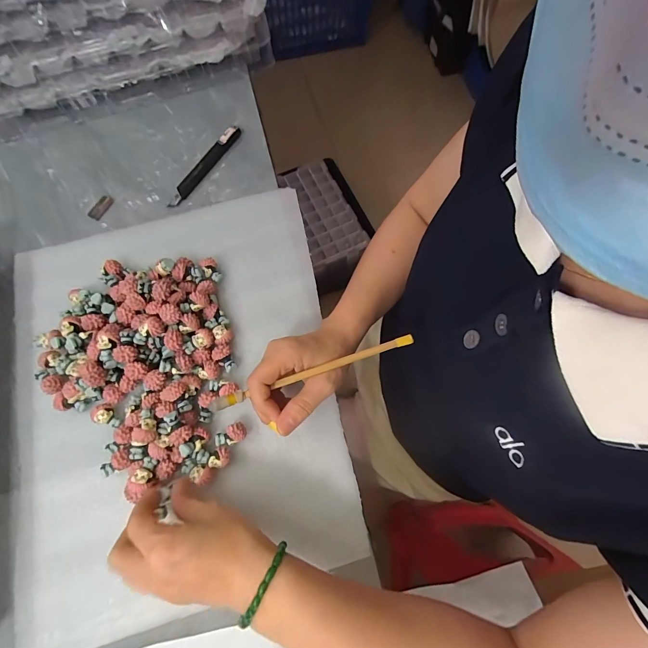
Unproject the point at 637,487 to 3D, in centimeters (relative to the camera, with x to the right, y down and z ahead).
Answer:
(15.5, 8.1, 16.3)

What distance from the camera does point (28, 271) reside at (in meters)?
0.38

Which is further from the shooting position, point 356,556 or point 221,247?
point 221,247

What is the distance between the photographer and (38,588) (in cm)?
29.7

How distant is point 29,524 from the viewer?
0.31 meters

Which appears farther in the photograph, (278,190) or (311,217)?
(311,217)

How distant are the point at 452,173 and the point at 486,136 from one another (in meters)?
0.09

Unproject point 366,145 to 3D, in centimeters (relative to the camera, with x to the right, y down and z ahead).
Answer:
(24.2, -101.2, 186.7)

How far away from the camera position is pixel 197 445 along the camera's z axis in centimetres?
31.1

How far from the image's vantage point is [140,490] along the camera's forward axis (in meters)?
0.29

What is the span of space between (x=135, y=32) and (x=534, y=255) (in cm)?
52.8

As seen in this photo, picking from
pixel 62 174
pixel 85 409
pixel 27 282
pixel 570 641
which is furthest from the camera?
pixel 62 174

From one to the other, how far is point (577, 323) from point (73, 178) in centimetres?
55.0

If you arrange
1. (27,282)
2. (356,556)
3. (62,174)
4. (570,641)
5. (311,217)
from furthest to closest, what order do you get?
(311,217) → (62,174) → (27,282) → (356,556) → (570,641)

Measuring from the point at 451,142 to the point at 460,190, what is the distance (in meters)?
0.09

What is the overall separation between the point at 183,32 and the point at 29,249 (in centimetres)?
33.3

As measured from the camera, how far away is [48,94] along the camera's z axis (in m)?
0.43

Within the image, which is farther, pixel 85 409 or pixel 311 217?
pixel 311 217

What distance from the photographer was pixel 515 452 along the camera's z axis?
22.4 cm

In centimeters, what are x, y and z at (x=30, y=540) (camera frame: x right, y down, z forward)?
(-27.7, 20.4, 31.0)

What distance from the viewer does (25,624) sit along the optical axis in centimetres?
28.9

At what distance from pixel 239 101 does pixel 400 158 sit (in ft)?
5.44

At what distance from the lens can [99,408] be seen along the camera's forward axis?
1.059 feet
